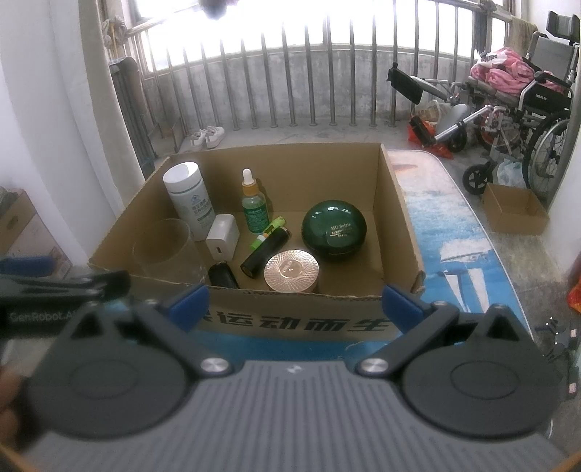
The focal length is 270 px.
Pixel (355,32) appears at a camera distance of 147.2 cm.
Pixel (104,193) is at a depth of 108.3 cm.
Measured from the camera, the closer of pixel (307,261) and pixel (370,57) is pixel (307,261).
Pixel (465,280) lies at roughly 32.7 cm from the camera.
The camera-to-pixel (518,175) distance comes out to 104.5 cm.
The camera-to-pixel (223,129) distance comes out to 194.1 cm.
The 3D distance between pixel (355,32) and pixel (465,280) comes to 181.4 cm.
